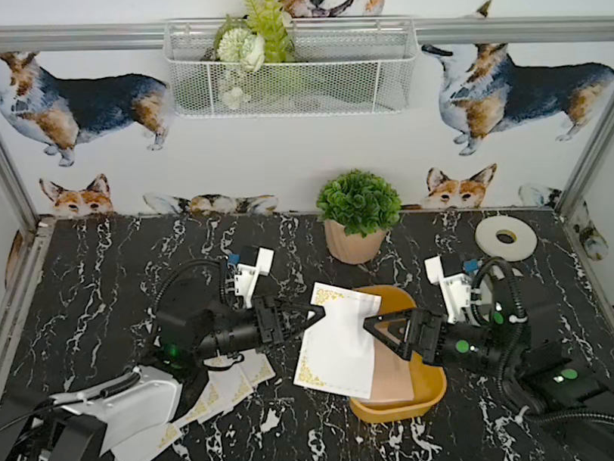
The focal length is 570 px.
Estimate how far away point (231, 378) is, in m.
0.964
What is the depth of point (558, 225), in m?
1.236
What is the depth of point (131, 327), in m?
1.054
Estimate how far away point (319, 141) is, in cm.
113.3
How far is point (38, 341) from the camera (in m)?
1.043
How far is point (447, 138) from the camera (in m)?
1.131
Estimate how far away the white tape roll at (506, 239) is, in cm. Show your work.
Edges: (475, 239), (538, 239)
Physical span ≈ 13.1 cm
Apparent span = 538 - 475 = 63 px
Depth = focal length * physical span / apparent span = 570 * 13.1 / 63 = 118.5 cm
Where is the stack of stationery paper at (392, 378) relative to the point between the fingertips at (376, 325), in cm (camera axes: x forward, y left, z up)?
20.2, -6.2, -11.3
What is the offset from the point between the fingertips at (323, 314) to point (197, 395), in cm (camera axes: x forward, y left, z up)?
-7.7, 16.5, -9.5
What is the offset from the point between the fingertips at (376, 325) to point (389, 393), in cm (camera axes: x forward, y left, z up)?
17.8, -5.2, -13.4
